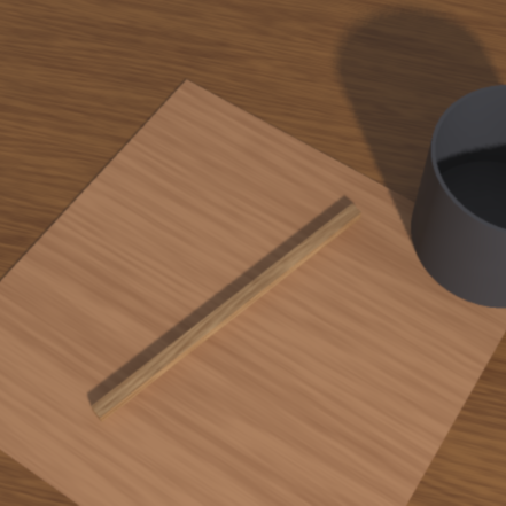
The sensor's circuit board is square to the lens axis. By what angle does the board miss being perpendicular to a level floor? 61°
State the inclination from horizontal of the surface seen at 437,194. 90°
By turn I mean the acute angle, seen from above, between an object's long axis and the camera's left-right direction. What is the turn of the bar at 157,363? 41°
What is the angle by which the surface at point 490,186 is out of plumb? 90°
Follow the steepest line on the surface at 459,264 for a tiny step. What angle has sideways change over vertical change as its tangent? 0°
